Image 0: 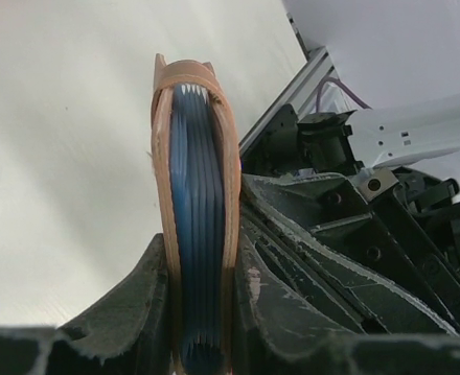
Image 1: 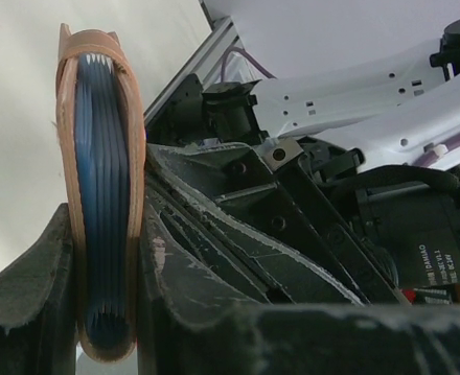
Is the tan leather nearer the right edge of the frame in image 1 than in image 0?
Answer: no
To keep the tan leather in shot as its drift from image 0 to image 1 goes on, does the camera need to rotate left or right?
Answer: left
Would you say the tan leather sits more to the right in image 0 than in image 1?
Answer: yes
